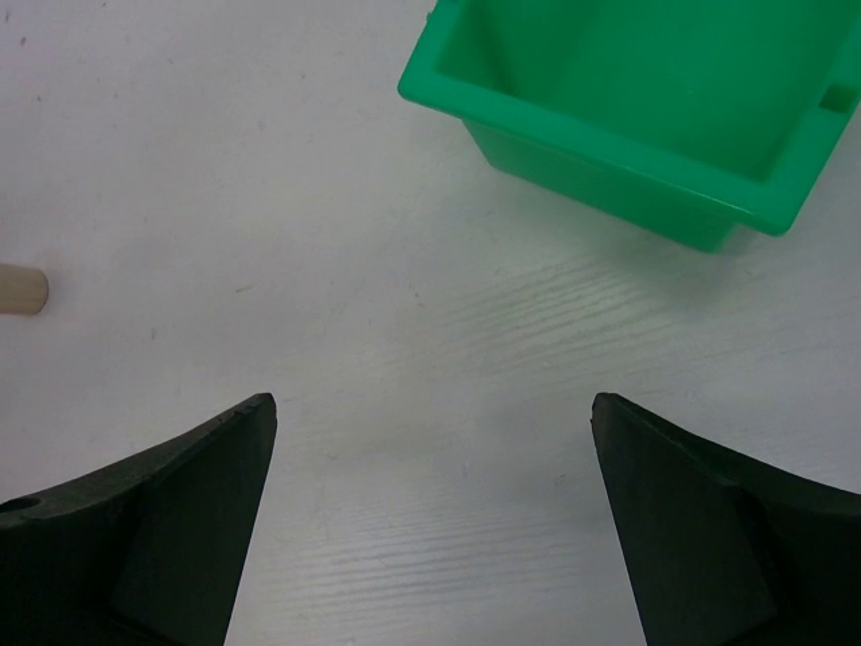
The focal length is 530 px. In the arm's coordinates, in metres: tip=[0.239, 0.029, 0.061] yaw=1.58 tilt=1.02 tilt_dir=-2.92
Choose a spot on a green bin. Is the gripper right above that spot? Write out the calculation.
Green bin: at (689, 117)
Going straight down, the gripper lands at: (498, 393)
Error right in the image ≈ 0.078 m
Error up in the image ≈ 0.106 m
Image right, in the arm's axes = (cos(yaw), sin(yaw)) = (cos(1.58), sin(1.58)) = (-0.009, 1.000)
Image up, in the arm's axes = (-sin(yaw), cos(yaw)) = (-1.000, -0.009)
Move = error right × image right + error up × image up = 0.078 × (-0.009, 1.000) + 0.106 × (-1.000, -0.009) = (-0.107, 0.077) m
New position = tip + move = (0.239, 0.029) + (-0.107, 0.077) = (0.132, 0.106) m
Length of the move = √((-0.107)² + 0.077²) = 0.132 m
Lined up (within 0.02 m)? 0.132 ≥ 0.02, so no
